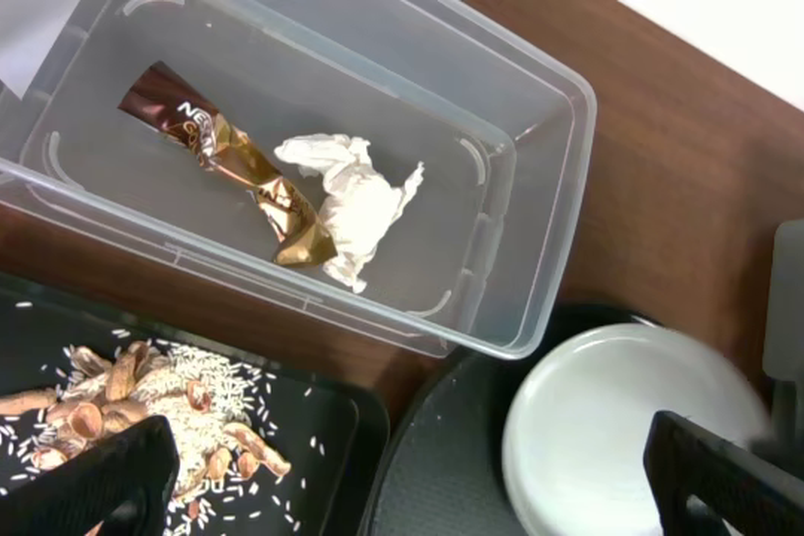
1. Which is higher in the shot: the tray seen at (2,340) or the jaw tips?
The tray seen at (2,340) is higher in the shot.
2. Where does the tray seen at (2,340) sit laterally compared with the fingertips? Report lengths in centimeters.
Approximately 22.9cm left.
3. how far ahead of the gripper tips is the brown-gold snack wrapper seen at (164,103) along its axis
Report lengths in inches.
The brown-gold snack wrapper seen at (164,103) is 8.6in ahead.
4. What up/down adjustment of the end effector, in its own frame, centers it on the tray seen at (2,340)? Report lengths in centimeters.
The up/down move of the end effector in its own frame that lines it up with the tray seen at (2,340) is 8.0cm down.
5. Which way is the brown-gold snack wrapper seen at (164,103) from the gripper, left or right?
Should be left.
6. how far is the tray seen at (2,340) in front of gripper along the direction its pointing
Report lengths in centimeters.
Something like 15.0cm.
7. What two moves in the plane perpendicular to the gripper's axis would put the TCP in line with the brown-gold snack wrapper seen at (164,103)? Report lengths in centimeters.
Aligning the claw with the brown-gold snack wrapper seen at (164,103) in the gripper's frame takes 14.3cm left and 3.6cm up.
